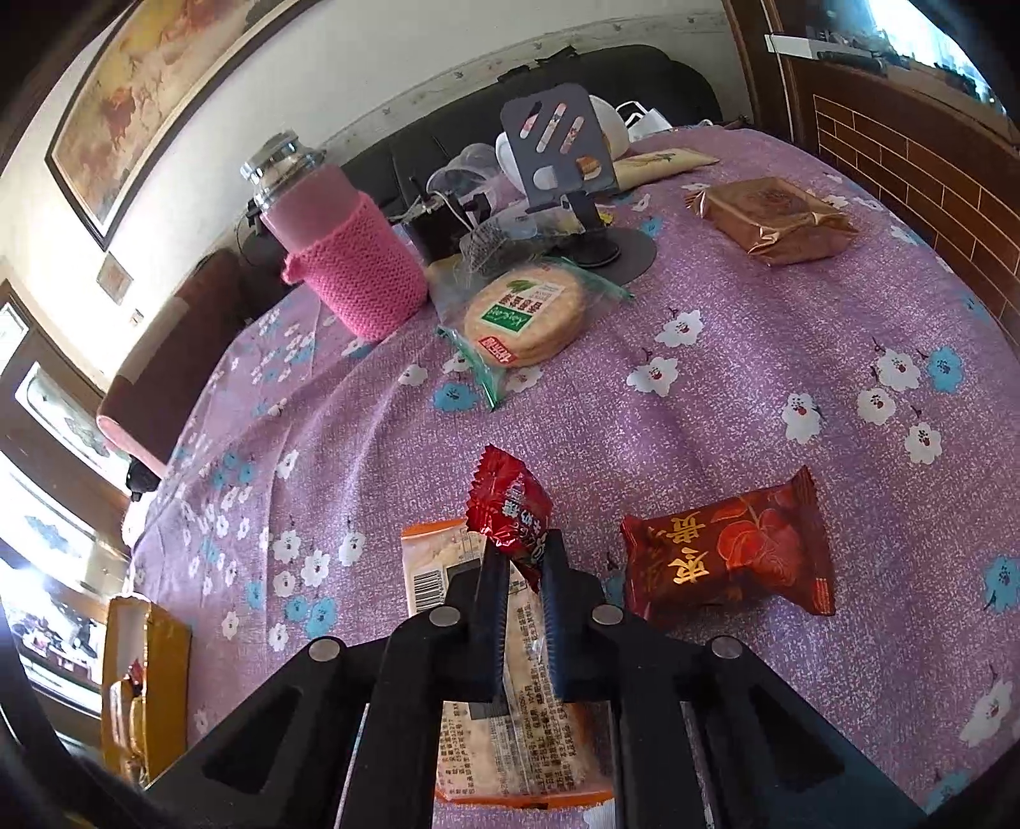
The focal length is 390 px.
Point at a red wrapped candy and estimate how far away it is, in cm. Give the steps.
Location: (511, 511)
Endpoints: (490, 541), (542, 485)
Span in pixels = √((542 - 490)² + (541 - 485)²) = 76 px
Physical span ≈ 2.2 cm
Depth = focal length · physical span / span in pixels = 390 · 2.2 / 76 = 11.3 cm
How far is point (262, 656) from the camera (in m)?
0.175
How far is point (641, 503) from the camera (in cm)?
14.4
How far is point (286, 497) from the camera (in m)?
0.233
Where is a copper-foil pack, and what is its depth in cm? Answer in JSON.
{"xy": [773, 220], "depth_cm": 15.9}
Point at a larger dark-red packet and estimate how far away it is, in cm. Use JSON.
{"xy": [733, 554], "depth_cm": 9.4}
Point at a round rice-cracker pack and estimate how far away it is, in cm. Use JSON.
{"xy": [526, 315], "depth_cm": 21.4}
